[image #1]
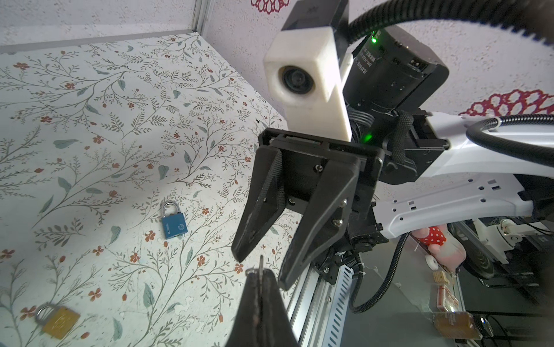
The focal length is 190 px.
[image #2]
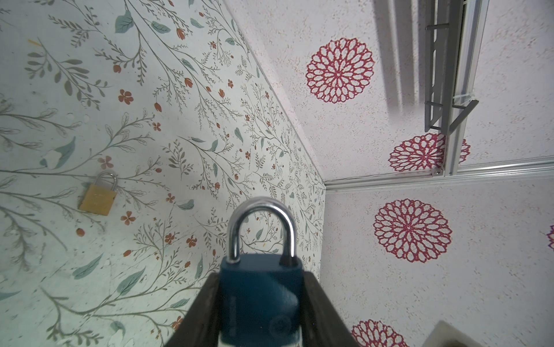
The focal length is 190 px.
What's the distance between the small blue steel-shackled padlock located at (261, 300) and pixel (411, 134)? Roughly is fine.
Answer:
About 0.72 metres.
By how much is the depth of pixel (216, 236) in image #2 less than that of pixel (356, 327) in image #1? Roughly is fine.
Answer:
0.10 metres.
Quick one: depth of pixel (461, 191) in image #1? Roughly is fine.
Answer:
About 0.32 metres.
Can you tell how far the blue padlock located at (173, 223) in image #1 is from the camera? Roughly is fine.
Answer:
About 0.35 metres.
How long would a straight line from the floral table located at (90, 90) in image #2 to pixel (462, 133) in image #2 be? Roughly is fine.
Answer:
About 0.78 metres.
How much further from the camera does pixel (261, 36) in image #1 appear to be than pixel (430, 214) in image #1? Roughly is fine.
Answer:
About 0.31 metres.
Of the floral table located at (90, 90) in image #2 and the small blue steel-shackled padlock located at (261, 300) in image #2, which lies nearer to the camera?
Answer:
The small blue steel-shackled padlock.
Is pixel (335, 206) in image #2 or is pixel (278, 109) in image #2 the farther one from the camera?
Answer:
Pixel (335, 206) in image #2.
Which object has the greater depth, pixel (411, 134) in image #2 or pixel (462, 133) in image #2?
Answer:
Pixel (411, 134) in image #2.
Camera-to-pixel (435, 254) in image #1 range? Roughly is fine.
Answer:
About 0.68 metres.
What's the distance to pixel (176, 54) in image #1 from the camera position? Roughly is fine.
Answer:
About 0.59 metres.
